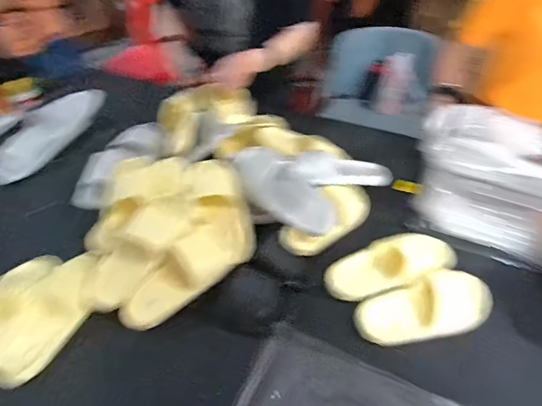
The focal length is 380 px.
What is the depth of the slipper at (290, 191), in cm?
84.9
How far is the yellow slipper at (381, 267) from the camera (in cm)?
80.2
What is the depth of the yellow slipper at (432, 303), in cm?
74.1
